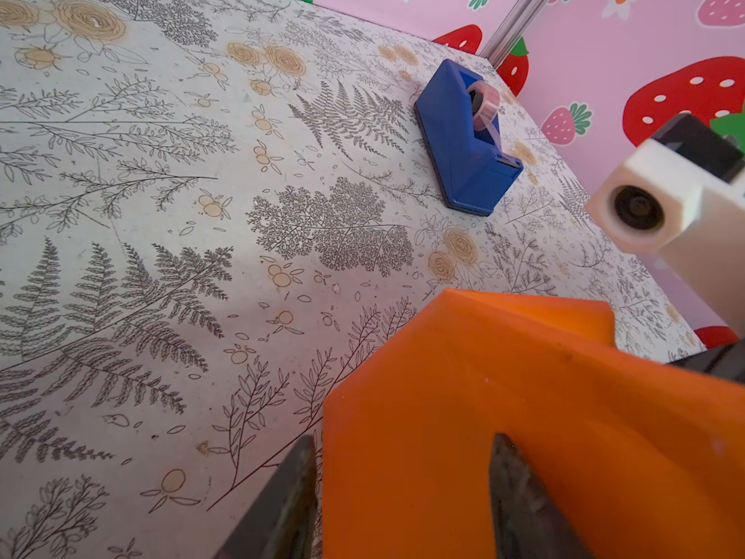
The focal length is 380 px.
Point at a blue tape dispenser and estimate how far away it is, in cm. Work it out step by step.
Location: (465, 147)
Edge pixels: (443, 60), (492, 211)
Span in pixels = sqrt((492 - 443)^2 + (211 - 60)^2) = 159 px
Physical span ≈ 16.5 cm
Distance = focal length * physical span / span in pixels = 380 * 16.5 / 159 = 39.4 cm
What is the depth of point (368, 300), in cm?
26.7
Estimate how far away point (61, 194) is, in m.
0.198
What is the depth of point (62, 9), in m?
0.261
